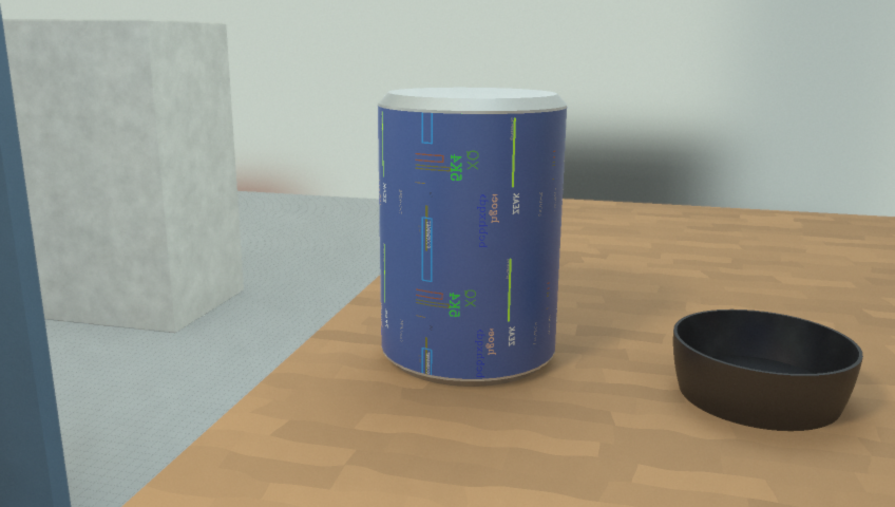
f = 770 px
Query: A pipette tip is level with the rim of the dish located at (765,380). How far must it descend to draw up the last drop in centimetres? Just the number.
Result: 1.9
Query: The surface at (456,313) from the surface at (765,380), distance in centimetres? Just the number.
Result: 11.0
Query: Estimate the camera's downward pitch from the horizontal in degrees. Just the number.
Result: 16
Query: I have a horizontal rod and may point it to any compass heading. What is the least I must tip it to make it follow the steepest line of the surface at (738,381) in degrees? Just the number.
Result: 85
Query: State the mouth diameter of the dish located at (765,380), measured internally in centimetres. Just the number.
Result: 6.3
